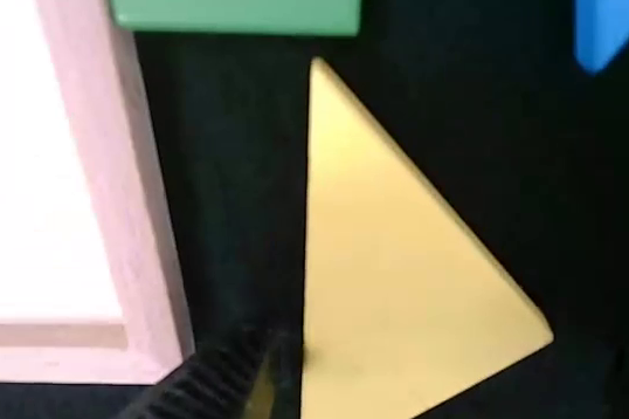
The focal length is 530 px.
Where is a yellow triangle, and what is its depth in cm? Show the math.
Pixel: (393, 287)
Edge pixels: (305, 266), (506, 272)
Apparent size = sqrt((506 - 305)^2 + (272 - 266)^2) = 201 px
Actual size ≈ 4.0 cm
Distance = focal length * actual size / apparent size = 530 * 4.0 / 201 = 10.5 cm
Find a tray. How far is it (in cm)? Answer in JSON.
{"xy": [135, 204], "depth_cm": 9.6}
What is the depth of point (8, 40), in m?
0.09
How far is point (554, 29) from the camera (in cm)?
8.2
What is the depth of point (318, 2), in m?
0.07
